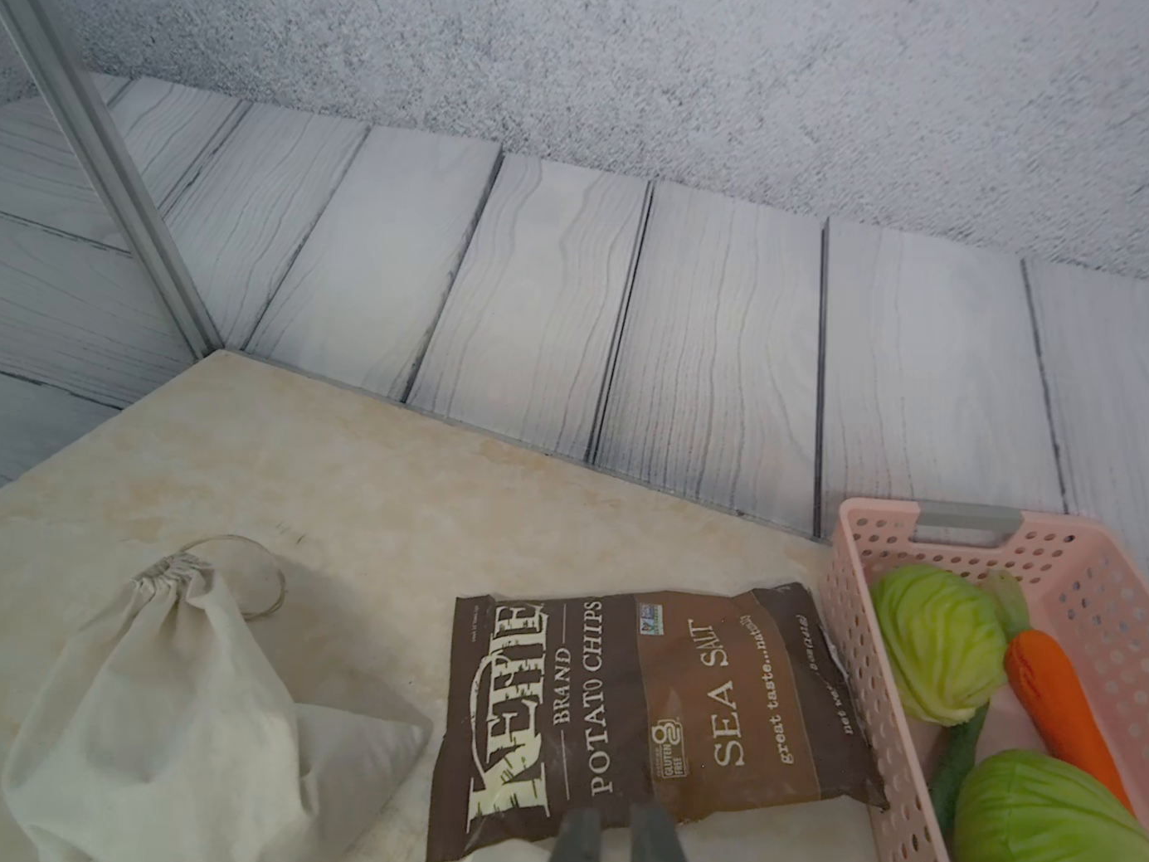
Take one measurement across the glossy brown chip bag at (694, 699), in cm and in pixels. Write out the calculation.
Real size ≈ 26.1 cm
Edge pixels: (444, 731), (842, 681)
Size in pixels = sqrt((842 - 444)^2 + (731 - 681)^2) = 401 px
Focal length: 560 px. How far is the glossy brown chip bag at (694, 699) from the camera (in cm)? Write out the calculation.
Distance from the camera = focal length * real size / size in pixels = 560 * 26.1 / 401 = 36.4 cm
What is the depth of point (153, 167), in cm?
66.9
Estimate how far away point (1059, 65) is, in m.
0.49
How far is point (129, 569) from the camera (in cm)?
43.7
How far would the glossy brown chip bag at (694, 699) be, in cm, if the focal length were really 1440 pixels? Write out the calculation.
Distance from the camera = focal length * real size / size in pixels = 1440 * 26.1 / 401 = 93.7 cm
